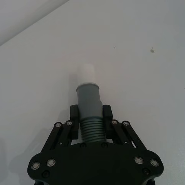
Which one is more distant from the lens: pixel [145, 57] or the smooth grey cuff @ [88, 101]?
pixel [145, 57]
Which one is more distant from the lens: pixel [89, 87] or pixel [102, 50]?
pixel [102, 50]
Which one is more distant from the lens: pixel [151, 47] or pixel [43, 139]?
pixel [151, 47]
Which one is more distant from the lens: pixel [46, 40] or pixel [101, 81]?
pixel [46, 40]
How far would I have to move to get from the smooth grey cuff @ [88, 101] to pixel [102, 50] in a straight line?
8.4cm
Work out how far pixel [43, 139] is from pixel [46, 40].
14.1cm
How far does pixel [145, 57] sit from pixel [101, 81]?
6.8cm
